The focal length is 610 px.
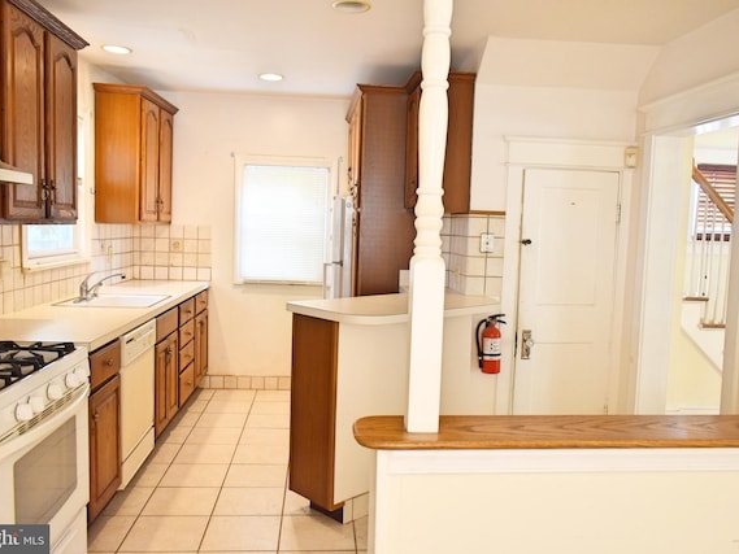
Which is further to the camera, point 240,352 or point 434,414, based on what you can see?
point 240,352

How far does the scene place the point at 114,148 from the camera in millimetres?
4150

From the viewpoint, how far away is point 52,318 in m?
3.02

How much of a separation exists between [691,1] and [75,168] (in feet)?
9.61

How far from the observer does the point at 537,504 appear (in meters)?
1.64

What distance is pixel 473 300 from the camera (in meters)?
3.30

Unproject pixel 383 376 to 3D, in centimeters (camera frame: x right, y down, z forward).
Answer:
(7, 47, 286)

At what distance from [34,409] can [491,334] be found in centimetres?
223

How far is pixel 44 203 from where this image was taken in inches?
106

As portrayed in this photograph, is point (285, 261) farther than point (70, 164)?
Yes

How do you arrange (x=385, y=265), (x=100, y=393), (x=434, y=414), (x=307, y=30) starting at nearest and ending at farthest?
(x=434, y=414) < (x=100, y=393) < (x=307, y=30) < (x=385, y=265)

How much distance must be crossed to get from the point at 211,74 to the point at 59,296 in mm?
1816

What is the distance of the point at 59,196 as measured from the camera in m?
2.84

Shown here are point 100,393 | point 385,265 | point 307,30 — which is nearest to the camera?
point 100,393

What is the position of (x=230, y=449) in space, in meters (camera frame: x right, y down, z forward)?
(-0.86, 1.08, 3.78)

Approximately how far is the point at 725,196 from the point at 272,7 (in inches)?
182

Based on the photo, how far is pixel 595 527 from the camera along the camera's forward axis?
1.66m

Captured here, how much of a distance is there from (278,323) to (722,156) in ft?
13.8

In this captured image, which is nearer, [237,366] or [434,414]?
[434,414]

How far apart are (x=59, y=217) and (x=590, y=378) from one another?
296 cm

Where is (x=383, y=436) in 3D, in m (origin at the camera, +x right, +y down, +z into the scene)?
(0.04, 0.42, 1.58)

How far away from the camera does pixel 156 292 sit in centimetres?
411

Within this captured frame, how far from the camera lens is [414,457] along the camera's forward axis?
1.59 metres
